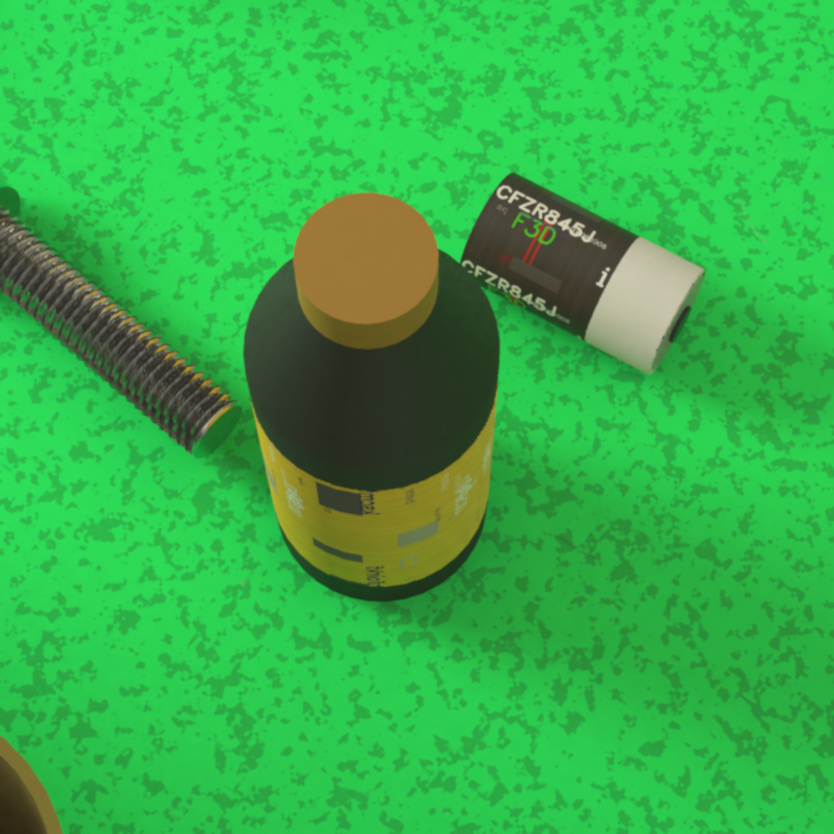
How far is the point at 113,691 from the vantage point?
1.785 feet

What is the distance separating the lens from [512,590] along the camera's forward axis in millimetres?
554

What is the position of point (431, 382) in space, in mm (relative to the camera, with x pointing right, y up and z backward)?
(3, 8, -442)

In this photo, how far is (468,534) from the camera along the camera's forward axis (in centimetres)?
53.4

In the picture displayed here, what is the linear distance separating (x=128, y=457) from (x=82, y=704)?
0.07 m

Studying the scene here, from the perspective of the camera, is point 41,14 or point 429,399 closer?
point 429,399

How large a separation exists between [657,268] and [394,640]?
12.4 cm

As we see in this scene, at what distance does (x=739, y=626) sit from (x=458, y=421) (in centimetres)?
13.7

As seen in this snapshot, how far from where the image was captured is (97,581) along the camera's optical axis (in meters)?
0.56

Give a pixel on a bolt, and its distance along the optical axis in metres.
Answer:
[110, 338], 0.555 metres

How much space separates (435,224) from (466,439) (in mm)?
145

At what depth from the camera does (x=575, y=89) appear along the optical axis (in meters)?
0.61

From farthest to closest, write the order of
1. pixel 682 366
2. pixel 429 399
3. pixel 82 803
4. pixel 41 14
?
pixel 41 14
pixel 682 366
pixel 82 803
pixel 429 399

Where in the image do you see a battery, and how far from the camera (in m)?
(581, 272), 0.553 m

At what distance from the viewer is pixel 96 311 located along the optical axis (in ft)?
1.83

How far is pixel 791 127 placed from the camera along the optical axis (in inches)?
23.82

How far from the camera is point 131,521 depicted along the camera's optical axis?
561mm

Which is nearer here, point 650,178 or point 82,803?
point 82,803

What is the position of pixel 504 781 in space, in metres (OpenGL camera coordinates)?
(0.023, -0.096, -0.535)
